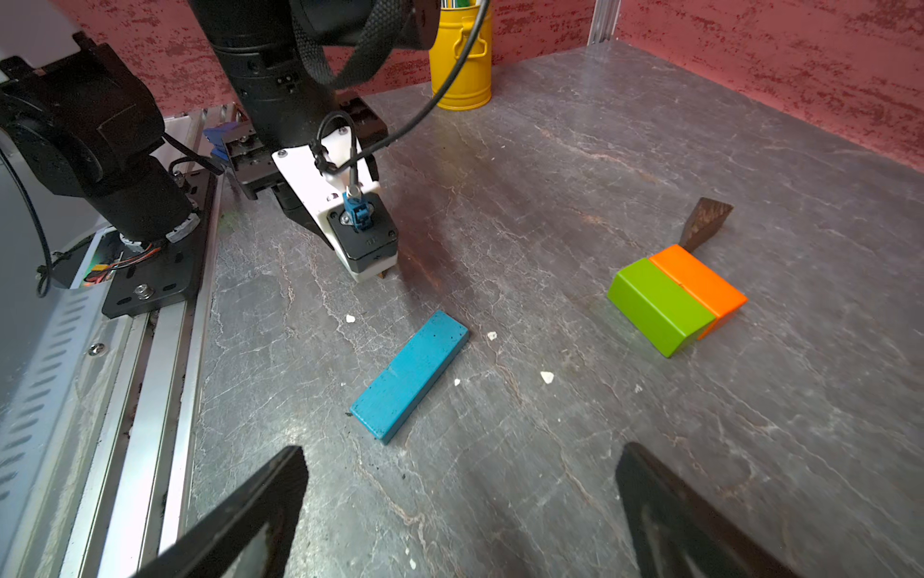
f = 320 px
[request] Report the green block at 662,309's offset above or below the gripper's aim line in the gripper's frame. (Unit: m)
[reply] down: 0.026 m
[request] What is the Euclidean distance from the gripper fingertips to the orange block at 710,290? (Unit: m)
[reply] about 0.227 m
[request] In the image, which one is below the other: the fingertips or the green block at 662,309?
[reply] the fingertips
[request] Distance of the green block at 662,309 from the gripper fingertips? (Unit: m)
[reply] about 0.191 m
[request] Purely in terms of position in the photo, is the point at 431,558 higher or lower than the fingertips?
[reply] lower
